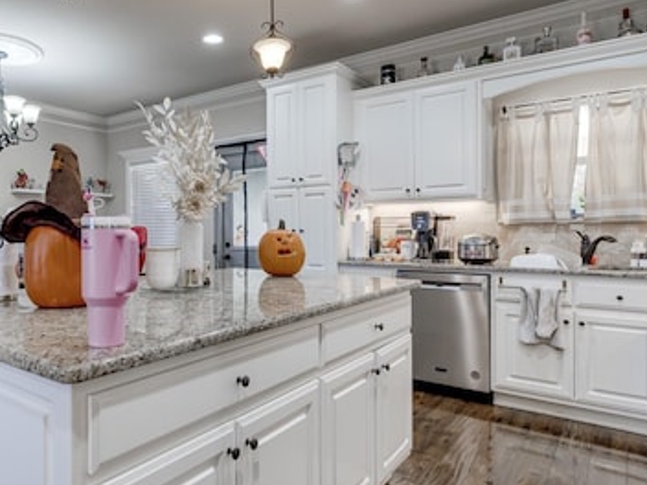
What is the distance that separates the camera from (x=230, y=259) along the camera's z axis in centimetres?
592

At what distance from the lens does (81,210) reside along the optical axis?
1.46 meters

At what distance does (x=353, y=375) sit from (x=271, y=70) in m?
1.70

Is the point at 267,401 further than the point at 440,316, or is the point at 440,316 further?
the point at 440,316

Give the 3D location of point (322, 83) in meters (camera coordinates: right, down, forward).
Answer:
(-0.05, -1.34, 4.36)

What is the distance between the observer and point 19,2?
124 inches

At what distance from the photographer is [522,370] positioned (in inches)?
146

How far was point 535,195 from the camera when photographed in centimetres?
419

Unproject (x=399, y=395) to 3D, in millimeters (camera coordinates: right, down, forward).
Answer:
(320, 703, 2459)

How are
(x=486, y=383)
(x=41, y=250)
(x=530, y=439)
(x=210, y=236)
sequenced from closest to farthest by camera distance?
(x=41, y=250), (x=530, y=439), (x=486, y=383), (x=210, y=236)

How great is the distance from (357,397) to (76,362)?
1.32 m

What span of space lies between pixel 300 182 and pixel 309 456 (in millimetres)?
3101

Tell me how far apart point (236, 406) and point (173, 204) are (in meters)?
0.90

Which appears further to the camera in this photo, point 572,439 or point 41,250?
point 572,439

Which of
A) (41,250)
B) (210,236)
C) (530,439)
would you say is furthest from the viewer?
(210,236)

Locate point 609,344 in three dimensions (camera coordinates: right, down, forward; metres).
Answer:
(1.66, 0.61, 3.50)

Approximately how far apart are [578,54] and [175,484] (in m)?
3.81

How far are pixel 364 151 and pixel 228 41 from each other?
1507 millimetres

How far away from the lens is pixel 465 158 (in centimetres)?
418

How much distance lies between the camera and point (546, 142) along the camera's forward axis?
4.15 m

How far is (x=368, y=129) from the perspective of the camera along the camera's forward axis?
4540mm

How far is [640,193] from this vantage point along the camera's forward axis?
12.8 ft

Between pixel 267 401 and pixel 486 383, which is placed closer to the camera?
pixel 267 401
